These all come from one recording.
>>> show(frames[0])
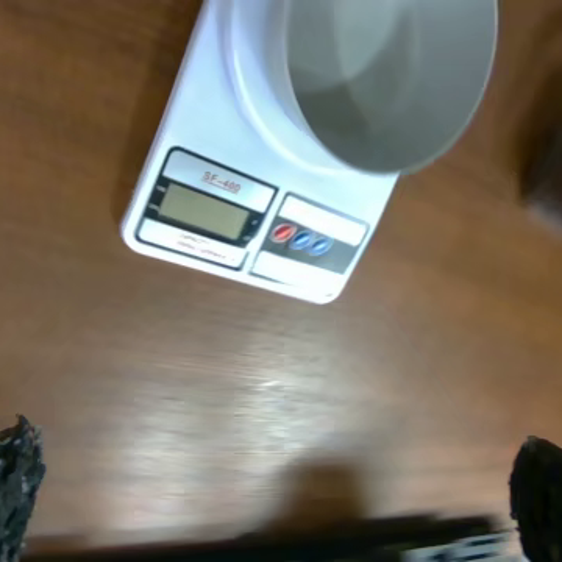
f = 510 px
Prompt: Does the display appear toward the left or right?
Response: left

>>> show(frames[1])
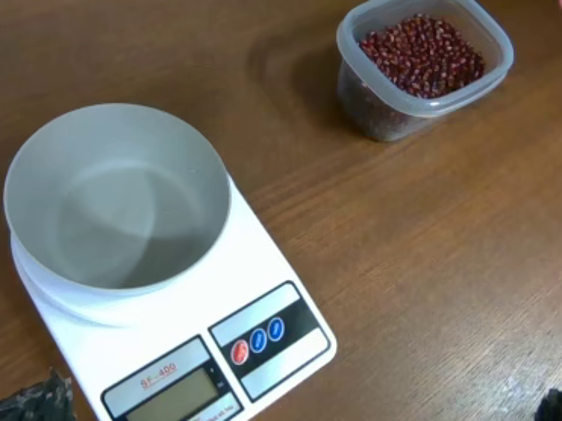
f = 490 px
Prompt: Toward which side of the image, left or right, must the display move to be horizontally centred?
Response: right

